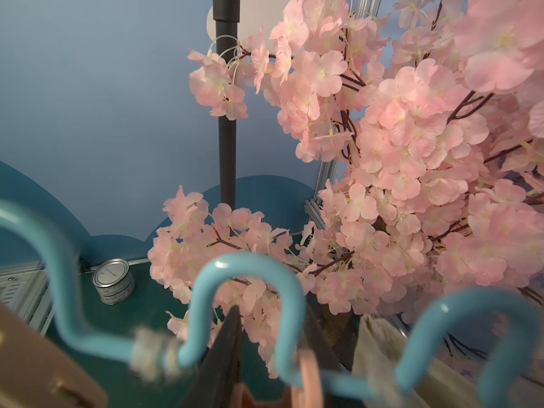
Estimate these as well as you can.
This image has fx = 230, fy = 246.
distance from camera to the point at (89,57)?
Approximately 16.1 inches.
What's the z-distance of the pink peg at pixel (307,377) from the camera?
Looks like 2.6 inches.
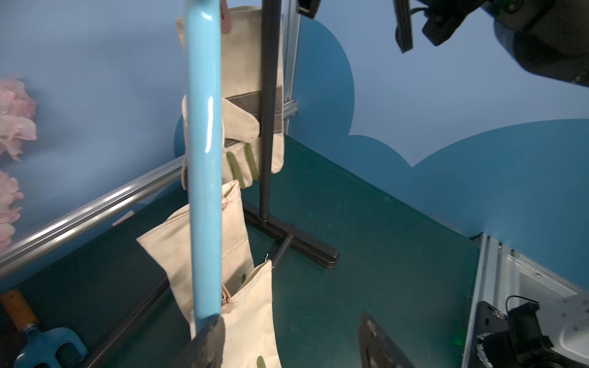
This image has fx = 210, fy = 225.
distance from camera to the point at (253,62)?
Approximately 9.9 inches.
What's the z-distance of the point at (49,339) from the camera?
Looks like 12.4 inches.
